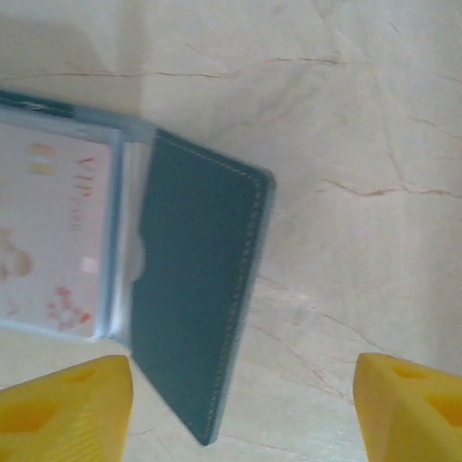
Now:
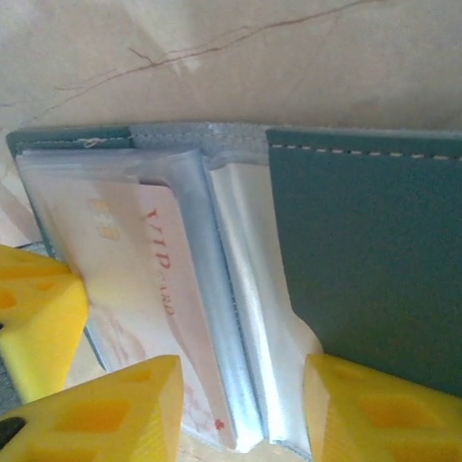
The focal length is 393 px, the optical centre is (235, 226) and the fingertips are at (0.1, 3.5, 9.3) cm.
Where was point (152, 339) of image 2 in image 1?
[45, 249]
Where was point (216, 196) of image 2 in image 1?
[124, 159]
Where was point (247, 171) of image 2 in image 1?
[142, 148]
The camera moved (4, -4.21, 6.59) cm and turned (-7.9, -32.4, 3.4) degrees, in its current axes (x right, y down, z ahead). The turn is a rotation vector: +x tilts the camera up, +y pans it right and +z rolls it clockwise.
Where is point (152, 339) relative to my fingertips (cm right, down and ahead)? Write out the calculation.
Same point in image 1: (45, 249)
Lens distortion: small
Without the rotation = (45, 249) rotated by (7.9, 32.4, -3.4) degrees = (281, 198)
Parallax in y = 198 - 339 = -141 px
Pixels from centre = 198 - 226 = -28 px
Depth = (focal length · move down - pixels from centre · move ahead) / parallax = (393 · (-4.21) - (-28) · 6.59) / (-141) = (-1654.53 - (-184.52)) / (-141) = -1470.01 / (-141) = 10.4 cm
Right of the camera = (x - centre x) · depth / focal length = (152 - 235) · 10.4 / 393 = -2.2 cm
Down from the camera = (y - centre y) · depth / focal length = (339 - 226) · 10.4 / 393 = 3.0 cm
Offset = (right, down, depth) - fingertips = (-2.2, 3.0, 10.4) - (0.1, 3.5, 9.3) = (-2.3, -0.5, 1.1) cm
Between the fingers? maybe
